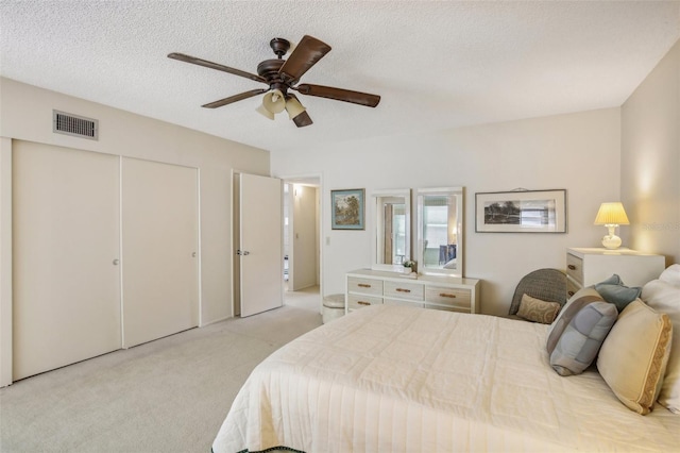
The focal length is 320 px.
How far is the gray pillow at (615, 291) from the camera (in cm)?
168.4
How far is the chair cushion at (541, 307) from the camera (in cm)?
294.1
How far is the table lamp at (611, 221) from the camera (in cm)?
264.6
